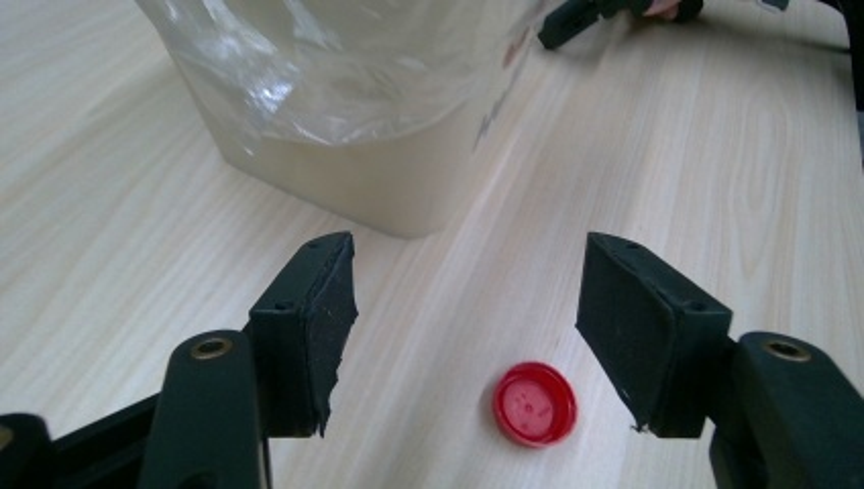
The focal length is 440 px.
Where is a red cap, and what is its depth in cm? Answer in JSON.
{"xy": [534, 408], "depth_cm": 18.2}
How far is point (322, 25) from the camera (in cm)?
12.3
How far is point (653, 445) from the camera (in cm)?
18.0
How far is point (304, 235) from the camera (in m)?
0.222
